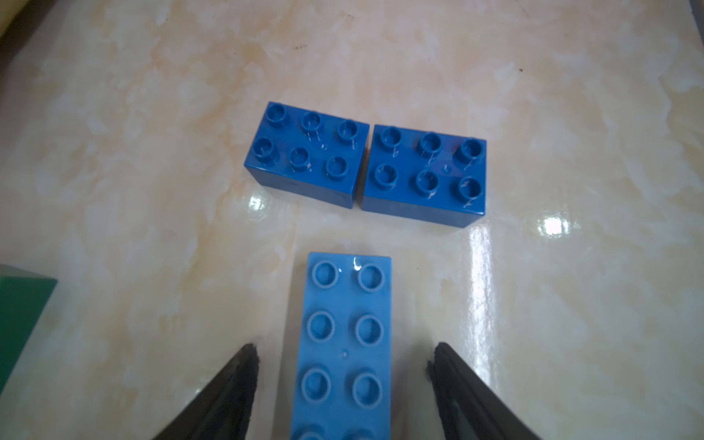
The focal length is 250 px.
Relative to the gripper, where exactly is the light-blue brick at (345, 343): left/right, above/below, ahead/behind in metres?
left: 0.00, then up: 0.02, then back: 0.01
